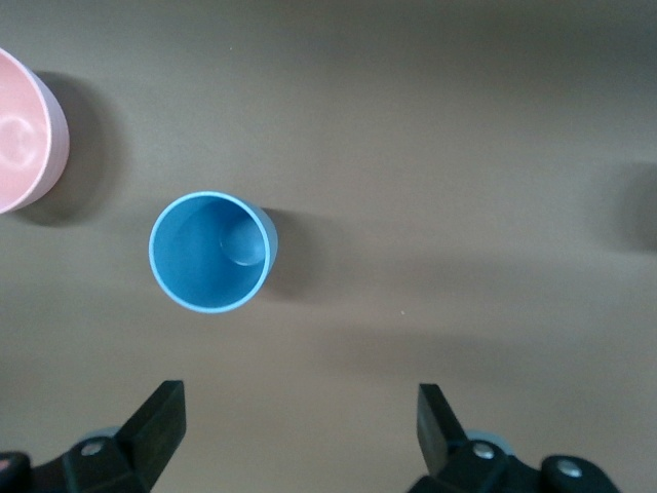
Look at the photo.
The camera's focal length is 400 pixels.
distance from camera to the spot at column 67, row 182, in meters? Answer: 0.358 m.
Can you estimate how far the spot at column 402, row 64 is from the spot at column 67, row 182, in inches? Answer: 12.5 in.
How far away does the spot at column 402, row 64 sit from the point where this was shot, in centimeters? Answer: 34.0 cm.
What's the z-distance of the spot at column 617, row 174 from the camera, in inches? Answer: 13.7 in.
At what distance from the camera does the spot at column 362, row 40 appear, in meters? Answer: 0.338 m.
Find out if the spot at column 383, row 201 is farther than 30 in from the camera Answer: No.
